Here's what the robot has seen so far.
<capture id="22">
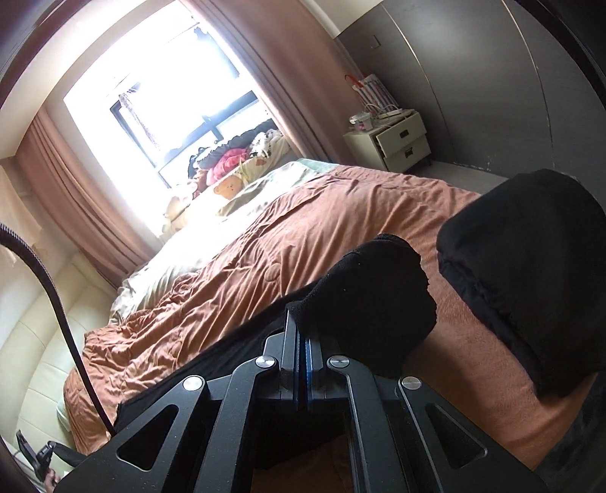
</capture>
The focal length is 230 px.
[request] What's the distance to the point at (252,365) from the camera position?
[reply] 0.077 m
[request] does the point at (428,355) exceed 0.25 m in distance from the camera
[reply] no
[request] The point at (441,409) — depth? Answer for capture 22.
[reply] 0.052 m
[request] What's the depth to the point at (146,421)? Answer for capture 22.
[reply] 0.046 m
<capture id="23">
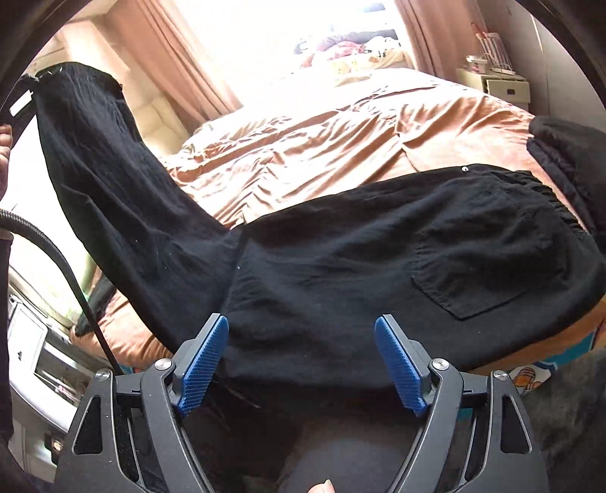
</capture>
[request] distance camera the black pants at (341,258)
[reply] 0.253 m
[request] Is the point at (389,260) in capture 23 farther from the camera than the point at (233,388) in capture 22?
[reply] yes
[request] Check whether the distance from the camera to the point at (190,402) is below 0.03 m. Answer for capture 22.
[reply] no
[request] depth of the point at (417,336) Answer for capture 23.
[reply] 0.174 m
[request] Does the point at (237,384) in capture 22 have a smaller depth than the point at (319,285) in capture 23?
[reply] yes
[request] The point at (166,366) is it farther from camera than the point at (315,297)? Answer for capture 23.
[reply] no
